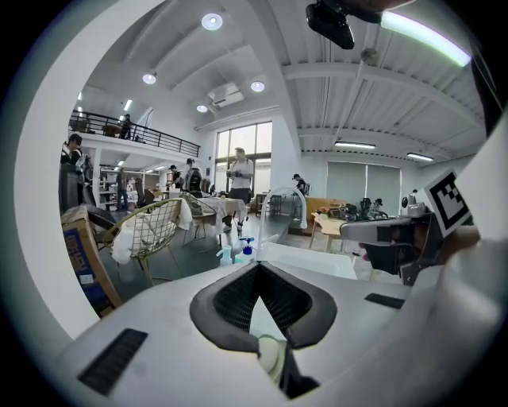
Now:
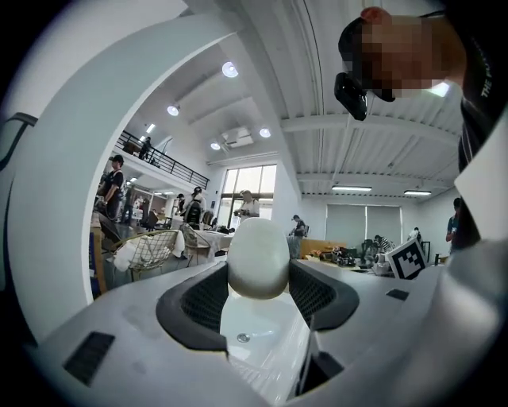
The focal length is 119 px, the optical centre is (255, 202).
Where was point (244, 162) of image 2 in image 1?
[236, 122]
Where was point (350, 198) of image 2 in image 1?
[351, 155]
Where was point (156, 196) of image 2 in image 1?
[148, 174]
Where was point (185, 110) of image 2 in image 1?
[163, 75]
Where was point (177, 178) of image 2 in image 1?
[165, 150]
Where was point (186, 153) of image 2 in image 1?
[170, 121]
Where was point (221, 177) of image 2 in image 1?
[213, 142]
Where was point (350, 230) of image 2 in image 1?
[350, 188]
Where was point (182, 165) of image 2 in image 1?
[168, 136]
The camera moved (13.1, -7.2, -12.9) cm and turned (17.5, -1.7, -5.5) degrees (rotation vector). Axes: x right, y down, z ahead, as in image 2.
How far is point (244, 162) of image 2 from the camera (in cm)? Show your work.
Match in image 1: (236, 122)
Lens distortion: too large to triangulate
Depth by eye ≈ 633.1 cm
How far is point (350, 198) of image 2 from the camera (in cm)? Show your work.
Match in image 1: (351, 155)
Lens distortion: too large to triangulate
Depth by eye ≈ 407.7 cm
